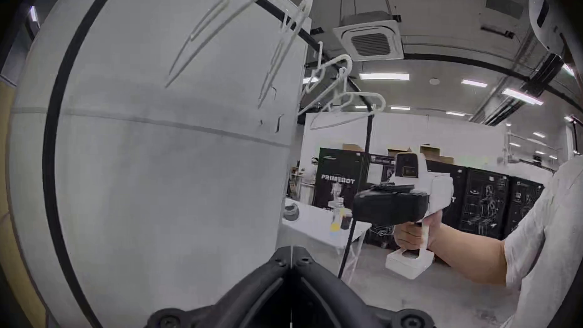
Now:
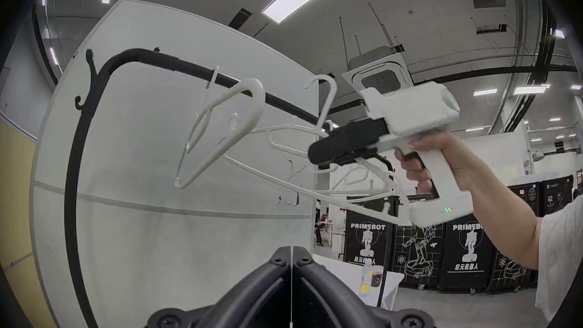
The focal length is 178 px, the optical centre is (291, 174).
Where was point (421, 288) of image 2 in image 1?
[384, 246]
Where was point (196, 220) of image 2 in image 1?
[178, 135]
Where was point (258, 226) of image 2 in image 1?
[237, 148]
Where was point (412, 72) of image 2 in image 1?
[405, 43]
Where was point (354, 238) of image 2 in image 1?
[324, 189]
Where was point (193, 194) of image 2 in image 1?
[177, 109]
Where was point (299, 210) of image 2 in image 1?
[278, 138]
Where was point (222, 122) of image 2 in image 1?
[214, 45]
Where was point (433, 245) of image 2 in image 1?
hidden
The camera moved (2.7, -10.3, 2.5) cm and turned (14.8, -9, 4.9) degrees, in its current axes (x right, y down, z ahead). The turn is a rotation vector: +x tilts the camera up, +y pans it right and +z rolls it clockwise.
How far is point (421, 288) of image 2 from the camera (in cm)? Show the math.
In image 1: (384, 246)
Lens distortion: too large to triangulate
Depth by eye ≈ 164.1 cm
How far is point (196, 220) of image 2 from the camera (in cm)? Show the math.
In image 1: (178, 135)
Lens distortion: too large to triangulate
Depth by eye ≈ 48.2 cm
